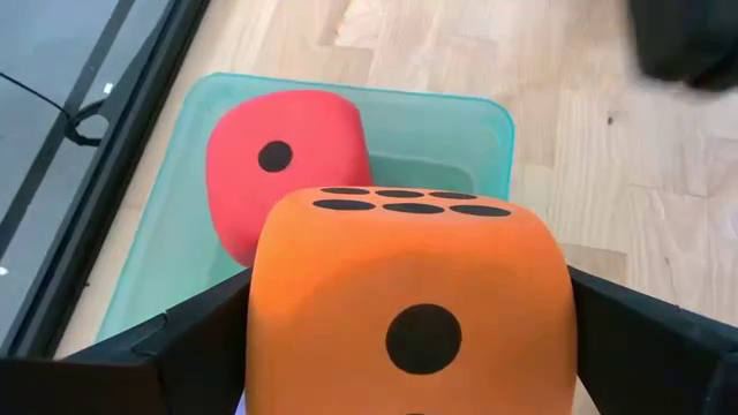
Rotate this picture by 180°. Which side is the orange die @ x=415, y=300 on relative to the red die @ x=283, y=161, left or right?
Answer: left
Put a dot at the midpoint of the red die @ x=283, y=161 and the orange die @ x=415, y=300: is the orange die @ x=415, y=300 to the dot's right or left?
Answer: right
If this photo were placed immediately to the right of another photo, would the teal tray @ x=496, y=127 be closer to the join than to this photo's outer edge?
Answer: no
